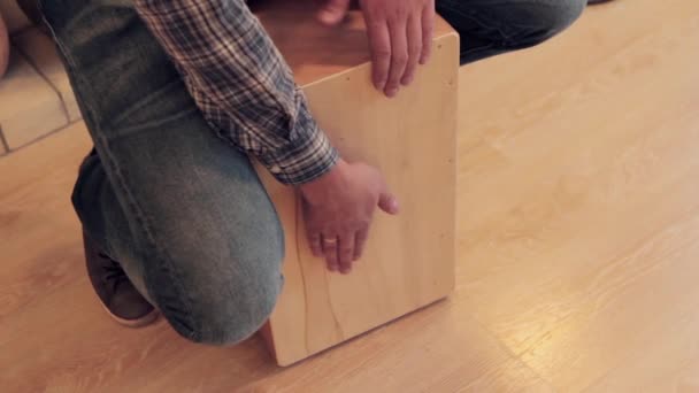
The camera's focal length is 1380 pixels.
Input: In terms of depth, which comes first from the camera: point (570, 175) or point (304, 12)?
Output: point (304, 12)
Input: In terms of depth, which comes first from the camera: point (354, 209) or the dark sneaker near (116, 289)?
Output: point (354, 209)
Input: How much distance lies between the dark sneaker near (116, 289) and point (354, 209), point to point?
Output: 2.0 ft
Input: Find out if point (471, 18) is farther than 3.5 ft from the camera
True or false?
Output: true
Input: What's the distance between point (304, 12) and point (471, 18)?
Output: 1.0 ft
